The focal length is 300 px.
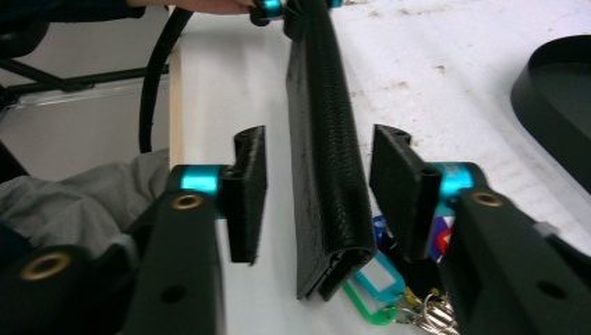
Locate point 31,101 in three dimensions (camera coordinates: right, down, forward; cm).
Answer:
(-102.2, -25.5, 116.5)

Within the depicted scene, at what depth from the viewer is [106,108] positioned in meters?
1.122

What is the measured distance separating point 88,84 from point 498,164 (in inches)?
54.27

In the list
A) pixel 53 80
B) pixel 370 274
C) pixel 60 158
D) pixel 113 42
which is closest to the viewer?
pixel 370 274

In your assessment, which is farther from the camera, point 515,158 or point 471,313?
point 515,158

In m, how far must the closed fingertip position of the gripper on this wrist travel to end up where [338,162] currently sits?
0.018

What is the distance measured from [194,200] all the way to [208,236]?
0.63 inches

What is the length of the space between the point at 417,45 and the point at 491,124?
13.0 centimetres

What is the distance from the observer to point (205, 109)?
28.0cm

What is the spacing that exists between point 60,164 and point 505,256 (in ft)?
3.988

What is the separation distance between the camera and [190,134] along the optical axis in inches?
10.27

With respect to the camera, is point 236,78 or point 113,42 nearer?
point 236,78

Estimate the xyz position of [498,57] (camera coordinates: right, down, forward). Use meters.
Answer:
(0.211, -0.113, 0.312)

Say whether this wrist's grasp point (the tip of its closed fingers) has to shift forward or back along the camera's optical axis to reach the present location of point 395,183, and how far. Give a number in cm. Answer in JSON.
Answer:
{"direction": "back", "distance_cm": 1.9}

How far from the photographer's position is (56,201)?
29.0cm

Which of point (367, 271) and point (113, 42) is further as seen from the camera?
point (113, 42)

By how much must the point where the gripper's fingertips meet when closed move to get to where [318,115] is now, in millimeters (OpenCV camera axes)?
(2, -31, 30)

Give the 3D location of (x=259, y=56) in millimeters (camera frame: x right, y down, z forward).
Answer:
(-39, -121, 331)

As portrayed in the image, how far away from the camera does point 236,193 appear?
8.4 centimetres

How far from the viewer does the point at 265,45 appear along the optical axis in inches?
13.57

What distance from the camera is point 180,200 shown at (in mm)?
75

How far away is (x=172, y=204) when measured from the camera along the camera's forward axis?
7.3 centimetres

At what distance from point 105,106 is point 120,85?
104 mm

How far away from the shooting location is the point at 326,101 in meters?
0.147

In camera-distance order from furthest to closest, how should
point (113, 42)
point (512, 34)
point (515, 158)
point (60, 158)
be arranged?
point (113, 42)
point (60, 158)
point (512, 34)
point (515, 158)

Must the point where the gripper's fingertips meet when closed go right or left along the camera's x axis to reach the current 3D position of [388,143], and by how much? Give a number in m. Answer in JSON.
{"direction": "right", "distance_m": 0.021}

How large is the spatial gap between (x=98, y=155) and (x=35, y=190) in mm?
806
